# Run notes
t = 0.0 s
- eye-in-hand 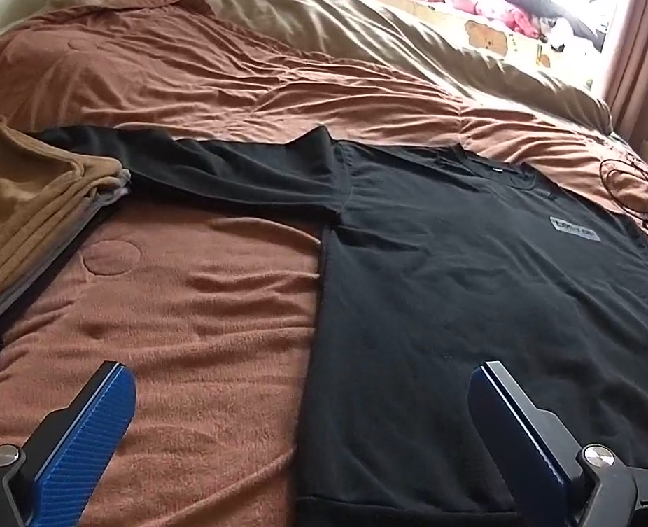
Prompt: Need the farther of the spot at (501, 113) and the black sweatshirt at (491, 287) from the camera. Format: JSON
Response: {"answer": "spot at (501, 113)"}

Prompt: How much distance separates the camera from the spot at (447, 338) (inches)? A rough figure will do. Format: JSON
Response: {"answer_in": 14}

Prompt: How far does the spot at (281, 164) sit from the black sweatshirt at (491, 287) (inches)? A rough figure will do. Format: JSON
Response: {"answer_in": 13}

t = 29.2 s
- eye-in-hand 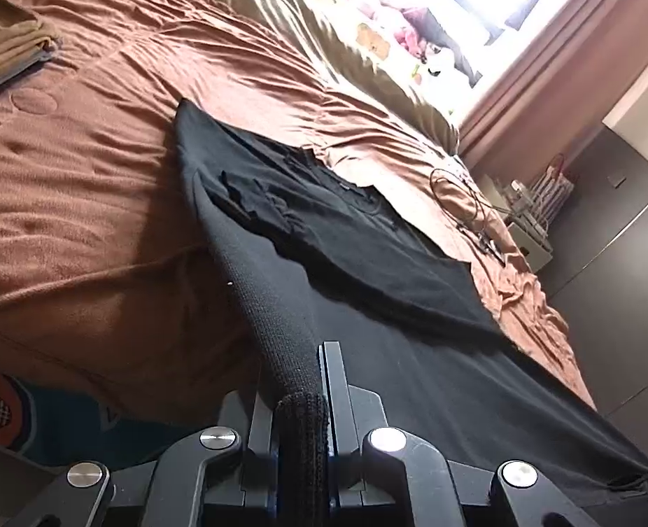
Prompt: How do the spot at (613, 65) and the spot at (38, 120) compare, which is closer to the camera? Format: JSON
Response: {"answer": "spot at (38, 120)"}

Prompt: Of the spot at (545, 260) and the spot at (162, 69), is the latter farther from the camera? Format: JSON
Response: {"answer": false}

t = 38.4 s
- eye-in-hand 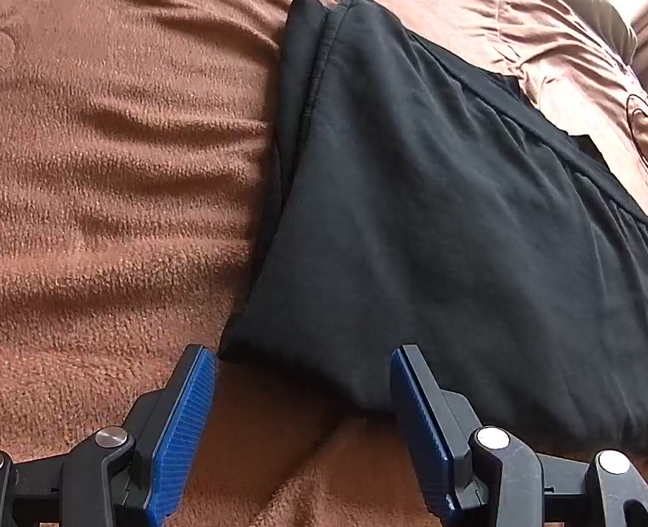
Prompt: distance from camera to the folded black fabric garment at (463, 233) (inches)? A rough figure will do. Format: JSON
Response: {"answer_in": 9}

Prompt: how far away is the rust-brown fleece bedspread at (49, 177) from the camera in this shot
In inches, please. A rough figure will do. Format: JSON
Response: {"answer_in": 6}

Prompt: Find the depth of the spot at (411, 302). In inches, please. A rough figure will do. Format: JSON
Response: {"answer_in": 7}

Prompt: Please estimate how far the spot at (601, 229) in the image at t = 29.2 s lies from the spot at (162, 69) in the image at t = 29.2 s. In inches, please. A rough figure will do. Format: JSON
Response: {"answer_in": 82}

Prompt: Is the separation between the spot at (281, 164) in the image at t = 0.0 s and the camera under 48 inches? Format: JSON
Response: {"answer": true}

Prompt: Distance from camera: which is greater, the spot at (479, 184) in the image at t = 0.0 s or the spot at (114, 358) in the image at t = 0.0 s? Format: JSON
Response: {"answer": "spot at (479, 184) in the image at t = 0.0 s"}

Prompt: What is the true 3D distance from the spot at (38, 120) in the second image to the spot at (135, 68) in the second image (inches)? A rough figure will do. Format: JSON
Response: {"answer_in": 10}

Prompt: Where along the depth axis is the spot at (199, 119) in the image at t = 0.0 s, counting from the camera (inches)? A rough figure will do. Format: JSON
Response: {"answer_in": 26}

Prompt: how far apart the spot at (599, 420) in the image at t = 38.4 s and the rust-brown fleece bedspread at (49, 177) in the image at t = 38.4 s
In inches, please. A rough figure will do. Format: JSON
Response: {"answer_in": 13}

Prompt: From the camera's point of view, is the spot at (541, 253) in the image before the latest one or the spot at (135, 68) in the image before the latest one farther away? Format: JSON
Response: {"answer": "spot at (541, 253) in the image before the latest one"}

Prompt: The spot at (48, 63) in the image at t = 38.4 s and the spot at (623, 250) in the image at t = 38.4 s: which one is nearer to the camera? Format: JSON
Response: {"answer": "spot at (48, 63) in the image at t = 38.4 s"}

